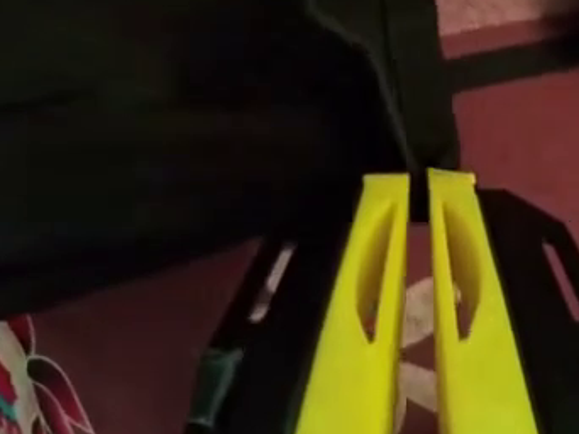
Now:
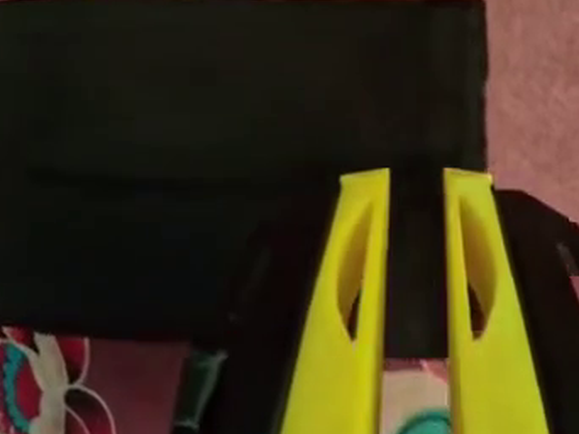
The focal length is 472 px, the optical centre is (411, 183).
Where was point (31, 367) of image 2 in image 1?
out of view
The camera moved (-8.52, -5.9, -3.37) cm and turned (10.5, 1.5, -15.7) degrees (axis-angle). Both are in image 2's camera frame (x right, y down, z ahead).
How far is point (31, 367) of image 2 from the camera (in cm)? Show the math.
In image 1: out of view, so can't triangulate
Depth by eye: about 30.4 cm
